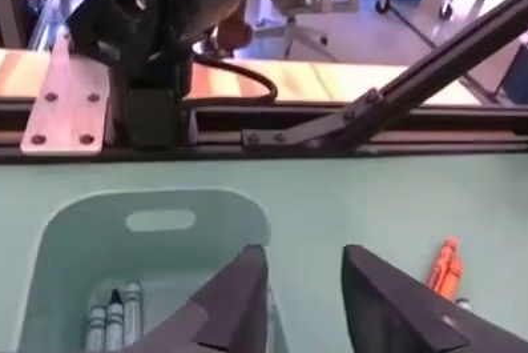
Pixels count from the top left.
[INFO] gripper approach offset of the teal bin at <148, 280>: 11.1 centimeters.
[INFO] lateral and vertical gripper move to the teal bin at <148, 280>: Left by 7.5 centimeters; down by 7.2 centimeters.
